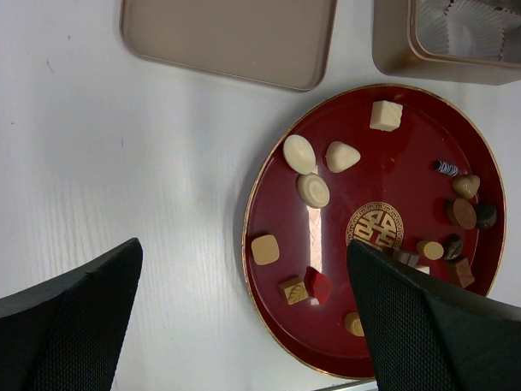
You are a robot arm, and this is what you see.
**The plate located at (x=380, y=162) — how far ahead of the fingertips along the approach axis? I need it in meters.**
0.176

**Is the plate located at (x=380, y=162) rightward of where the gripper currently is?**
Yes

